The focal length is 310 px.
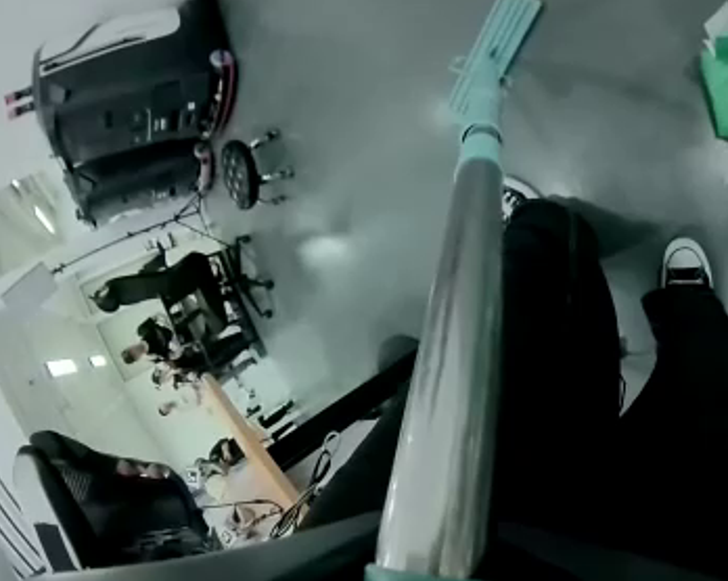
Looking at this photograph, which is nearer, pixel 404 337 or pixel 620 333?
pixel 620 333

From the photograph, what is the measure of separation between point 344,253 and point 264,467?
1.00m

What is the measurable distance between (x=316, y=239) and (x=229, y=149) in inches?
24.17

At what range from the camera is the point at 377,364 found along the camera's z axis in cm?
156.8

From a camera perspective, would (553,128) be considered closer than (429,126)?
Yes

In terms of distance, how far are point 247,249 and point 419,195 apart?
1812 millimetres

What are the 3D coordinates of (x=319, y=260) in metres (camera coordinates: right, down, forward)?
(-0.231, -0.157, 1.667)

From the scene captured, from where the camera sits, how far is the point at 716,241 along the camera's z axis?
0.40 metres

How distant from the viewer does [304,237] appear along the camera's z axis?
67.10 inches

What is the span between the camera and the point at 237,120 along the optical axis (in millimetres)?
1866

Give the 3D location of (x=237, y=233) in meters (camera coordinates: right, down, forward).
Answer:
(-0.997, -0.464, 2.528)

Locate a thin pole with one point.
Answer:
(463, 337)

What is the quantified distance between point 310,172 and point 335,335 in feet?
2.92

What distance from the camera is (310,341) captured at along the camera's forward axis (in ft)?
7.20

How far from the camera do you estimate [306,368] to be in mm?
2523

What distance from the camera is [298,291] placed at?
201.3 centimetres

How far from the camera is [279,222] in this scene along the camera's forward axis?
187.1cm

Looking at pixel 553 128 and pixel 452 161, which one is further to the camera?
pixel 452 161
